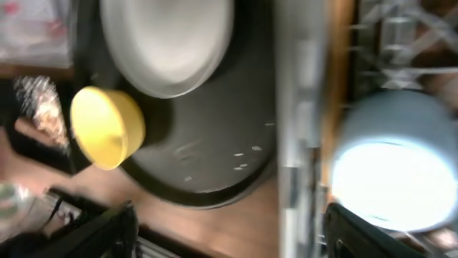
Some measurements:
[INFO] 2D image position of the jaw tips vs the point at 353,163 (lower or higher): lower
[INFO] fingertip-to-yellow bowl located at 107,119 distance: 0.337 m
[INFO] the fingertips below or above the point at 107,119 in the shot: below
